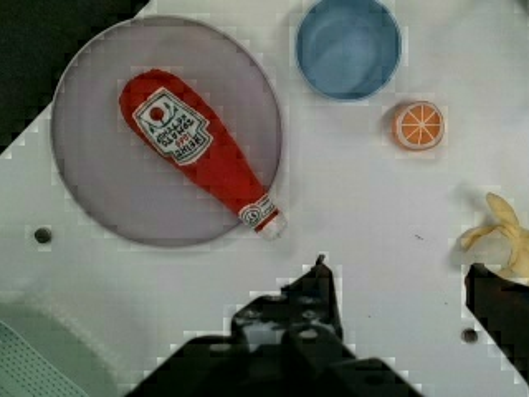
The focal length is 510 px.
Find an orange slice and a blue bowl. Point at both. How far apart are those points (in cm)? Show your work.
Orange slice: at (419, 124), depth ≈ 54.7 cm
Blue bowl: at (347, 45), depth ≈ 54.5 cm
Offset across the image ≈ 11.4 cm
Depth offset = 54.7 − 54.5 = 0.2 cm
Straight-line distance = √(offset across the image² + depth offset²) = √(11.4² + 0.2²) = 11.4 cm
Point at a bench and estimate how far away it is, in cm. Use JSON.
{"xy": [376, 215], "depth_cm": 56.2}
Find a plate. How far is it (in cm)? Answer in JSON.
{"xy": [101, 191], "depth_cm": 55.0}
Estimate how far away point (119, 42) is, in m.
0.535
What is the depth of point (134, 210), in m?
0.553
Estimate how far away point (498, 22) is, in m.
0.564
